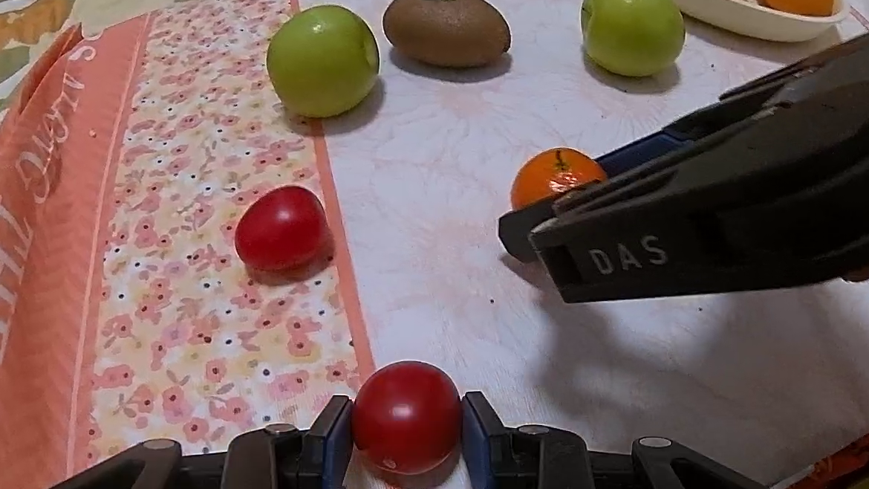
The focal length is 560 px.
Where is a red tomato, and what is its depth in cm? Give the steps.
Location: (407, 415)
Edge pixels: (401, 361), (413, 476)
Size in pixels = sqrt((413 - 401)**2 + (476 - 361)**2) = 116 px
True size ~ 3.1 cm
Depth = focal length * true size / size in pixels = 560 * 3.1 / 116 = 15.0 cm
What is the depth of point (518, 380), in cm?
17.7
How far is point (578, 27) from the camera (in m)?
0.292
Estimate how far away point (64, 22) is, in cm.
72.9
